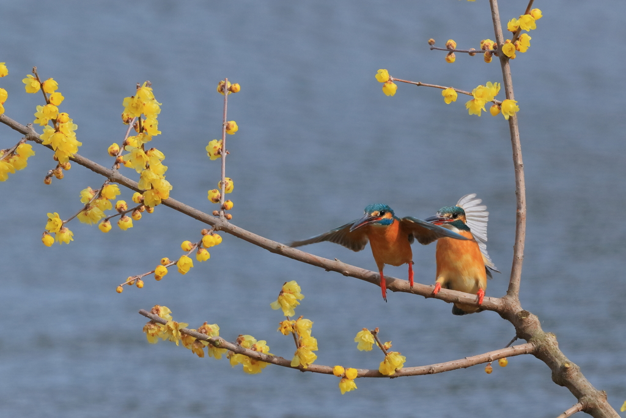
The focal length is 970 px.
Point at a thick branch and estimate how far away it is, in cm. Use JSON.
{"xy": [361, 371], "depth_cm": 121.4}
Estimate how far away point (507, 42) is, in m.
1.27
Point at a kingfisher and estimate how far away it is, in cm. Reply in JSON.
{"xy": [384, 238], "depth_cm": 128.5}
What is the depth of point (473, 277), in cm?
151.9
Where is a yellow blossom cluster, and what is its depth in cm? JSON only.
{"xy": [137, 145], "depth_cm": 111.3}
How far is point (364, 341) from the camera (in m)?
1.22
